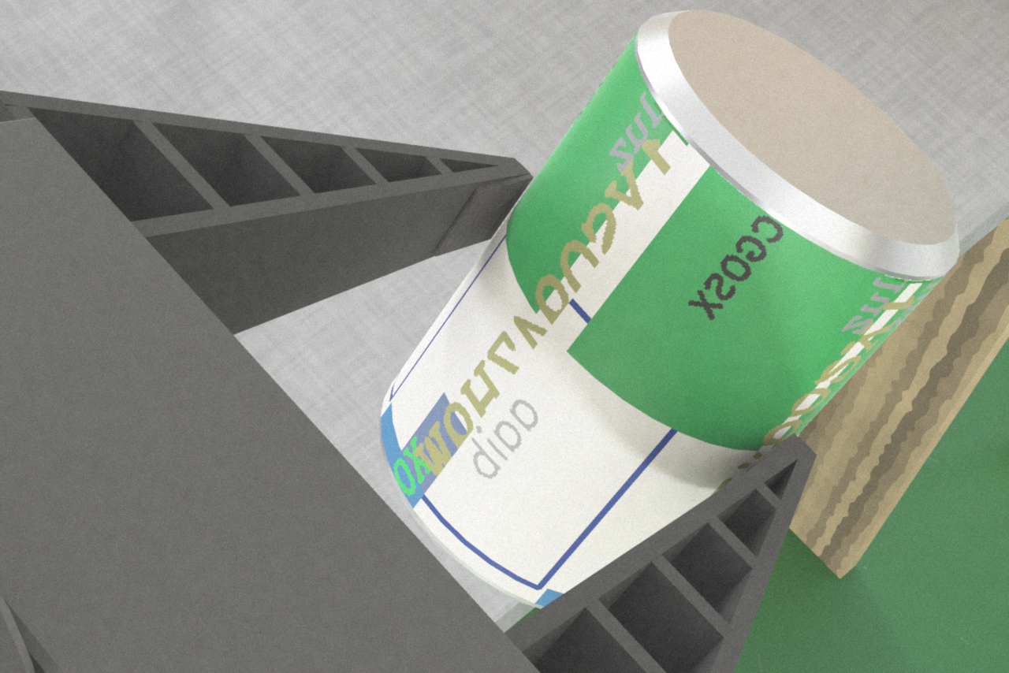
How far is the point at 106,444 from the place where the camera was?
178mm

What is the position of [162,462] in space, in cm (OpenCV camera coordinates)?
(-4.0, 1.5, 18.1)

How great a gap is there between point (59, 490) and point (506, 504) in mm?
147

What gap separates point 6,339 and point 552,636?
84 mm

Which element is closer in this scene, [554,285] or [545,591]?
[554,285]

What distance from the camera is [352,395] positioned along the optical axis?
0.67 meters

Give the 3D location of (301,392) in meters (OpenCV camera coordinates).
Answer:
(-0.087, 0.024, 0.669)

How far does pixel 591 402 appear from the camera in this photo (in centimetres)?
29.1

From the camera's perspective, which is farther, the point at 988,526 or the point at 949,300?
the point at 988,526

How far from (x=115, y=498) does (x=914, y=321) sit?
90.5 cm

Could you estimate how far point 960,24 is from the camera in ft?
2.55

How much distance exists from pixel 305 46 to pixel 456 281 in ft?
0.49

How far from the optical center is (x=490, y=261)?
0.31 meters

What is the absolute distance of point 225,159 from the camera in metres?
0.27

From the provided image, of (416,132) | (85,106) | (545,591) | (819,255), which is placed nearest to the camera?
(85,106)

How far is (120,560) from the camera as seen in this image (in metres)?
0.17

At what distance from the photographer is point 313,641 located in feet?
0.57
